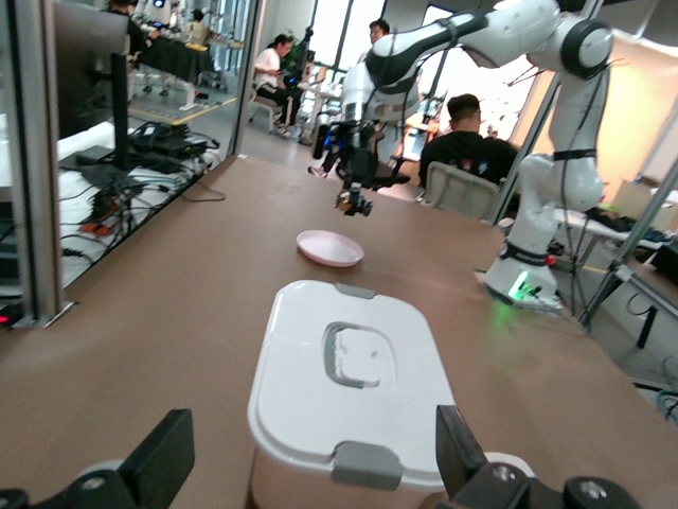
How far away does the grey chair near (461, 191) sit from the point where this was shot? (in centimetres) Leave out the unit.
233.6

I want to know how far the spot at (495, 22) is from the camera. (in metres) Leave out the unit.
0.844

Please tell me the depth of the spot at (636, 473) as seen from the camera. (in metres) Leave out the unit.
0.678

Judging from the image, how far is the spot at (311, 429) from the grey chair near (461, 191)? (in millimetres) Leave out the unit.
2138

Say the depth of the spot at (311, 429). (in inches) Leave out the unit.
15.5

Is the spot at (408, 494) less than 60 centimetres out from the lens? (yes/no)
Yes.

